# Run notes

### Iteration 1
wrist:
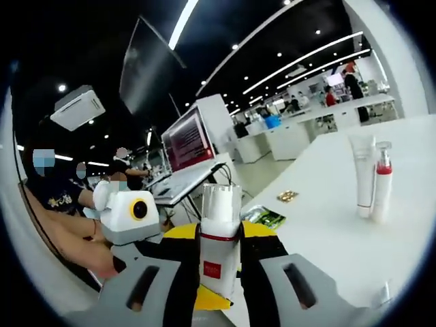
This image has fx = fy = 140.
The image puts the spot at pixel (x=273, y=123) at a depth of 295.7cm.

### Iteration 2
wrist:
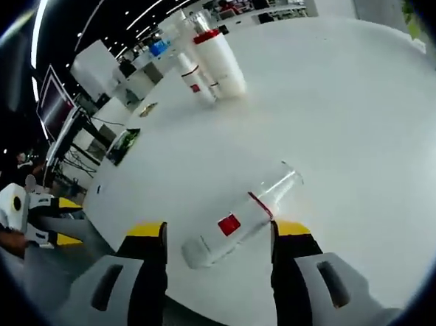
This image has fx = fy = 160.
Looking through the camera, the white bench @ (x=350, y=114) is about 14.8cm away.

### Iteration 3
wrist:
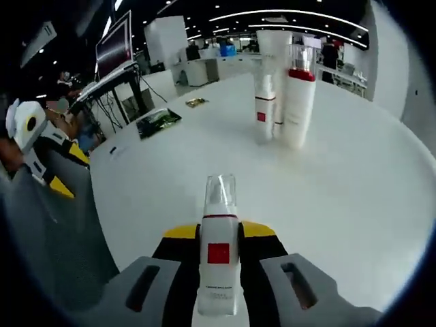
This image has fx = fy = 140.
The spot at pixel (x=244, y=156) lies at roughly 24.0cm from the camera.
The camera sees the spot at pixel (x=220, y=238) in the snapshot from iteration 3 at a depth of 8.7cm.
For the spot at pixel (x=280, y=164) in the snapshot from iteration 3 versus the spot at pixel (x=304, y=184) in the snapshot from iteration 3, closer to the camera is the spot at pixel (x=304, y=184) in the snapshot from iteration 3.
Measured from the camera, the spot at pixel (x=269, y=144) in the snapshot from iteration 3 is 25.1cm away.
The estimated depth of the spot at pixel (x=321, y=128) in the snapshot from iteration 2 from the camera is 16.2cm.
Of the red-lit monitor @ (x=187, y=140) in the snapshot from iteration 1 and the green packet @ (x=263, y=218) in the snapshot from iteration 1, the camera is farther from the red-lit monitor.
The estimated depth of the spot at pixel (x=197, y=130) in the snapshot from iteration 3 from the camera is 31.6cm.
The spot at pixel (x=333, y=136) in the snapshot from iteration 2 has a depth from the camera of 14.8cm.
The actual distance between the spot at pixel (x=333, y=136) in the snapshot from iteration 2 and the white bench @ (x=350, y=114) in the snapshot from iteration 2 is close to 5.3cm.
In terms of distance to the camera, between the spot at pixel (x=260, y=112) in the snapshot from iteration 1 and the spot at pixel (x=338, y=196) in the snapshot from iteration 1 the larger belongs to the spot at pixel (x=260, y=112) in the snapshot from iteration 1.
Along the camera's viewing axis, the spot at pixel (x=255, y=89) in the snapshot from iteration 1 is 516.5cm out.
